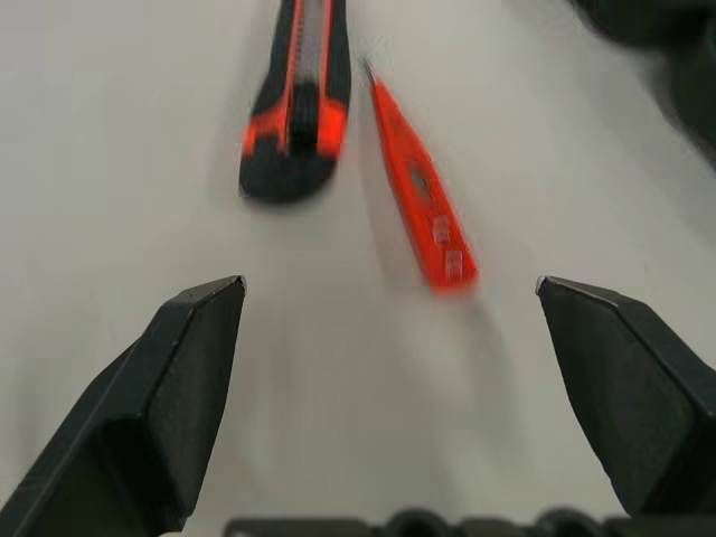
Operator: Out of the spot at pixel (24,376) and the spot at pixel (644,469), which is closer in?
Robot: the spot at pixel (644,469)
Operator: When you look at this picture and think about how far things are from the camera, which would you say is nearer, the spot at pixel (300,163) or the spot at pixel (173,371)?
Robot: the spot at pixel (173,371)
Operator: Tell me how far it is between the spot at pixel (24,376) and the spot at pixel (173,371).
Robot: about 9 centimetres
